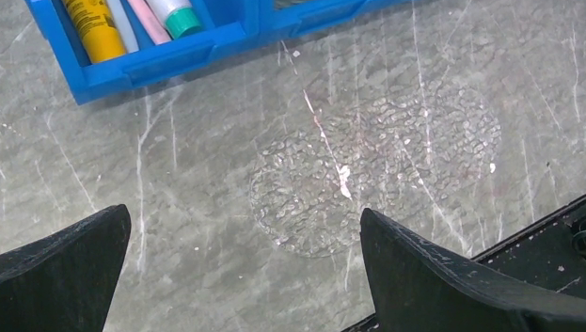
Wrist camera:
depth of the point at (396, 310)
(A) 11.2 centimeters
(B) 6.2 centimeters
A
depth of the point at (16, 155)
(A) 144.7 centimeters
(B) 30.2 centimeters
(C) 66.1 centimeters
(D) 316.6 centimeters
B
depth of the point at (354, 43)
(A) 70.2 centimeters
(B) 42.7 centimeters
B
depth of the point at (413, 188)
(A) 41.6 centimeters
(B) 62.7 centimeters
A
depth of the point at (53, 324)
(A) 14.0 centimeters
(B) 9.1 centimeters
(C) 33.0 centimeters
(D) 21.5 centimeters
B
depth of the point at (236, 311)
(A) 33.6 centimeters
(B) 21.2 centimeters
A
